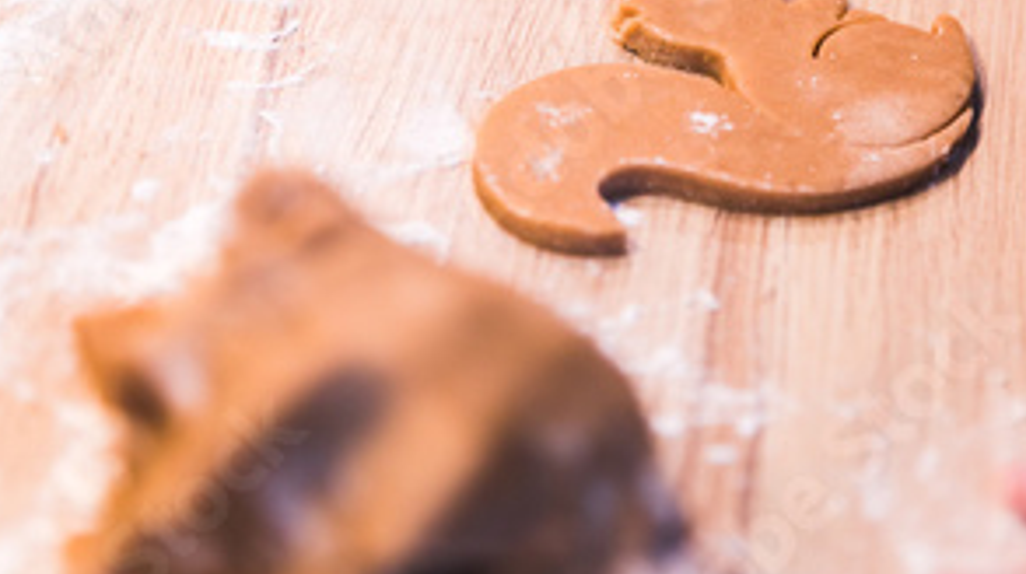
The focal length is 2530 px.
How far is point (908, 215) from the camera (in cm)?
50.2
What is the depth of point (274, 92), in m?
0.513
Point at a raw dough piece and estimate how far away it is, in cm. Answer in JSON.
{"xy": [730, 106], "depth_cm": 50.4}
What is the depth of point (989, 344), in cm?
48.2
